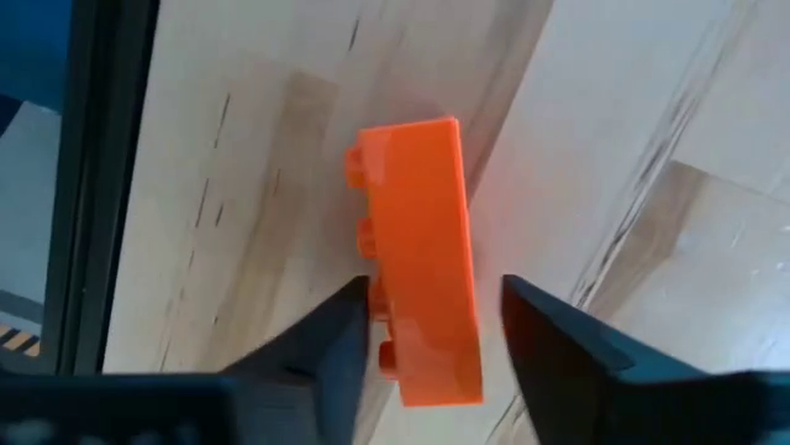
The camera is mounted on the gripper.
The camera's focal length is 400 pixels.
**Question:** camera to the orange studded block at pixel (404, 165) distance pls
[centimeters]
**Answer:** Approximately 7.9 centimeters

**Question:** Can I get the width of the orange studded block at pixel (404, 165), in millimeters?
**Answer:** Approximately 19 millimeters

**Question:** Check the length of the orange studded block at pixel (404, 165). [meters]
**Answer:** Approximately 0.062 meters

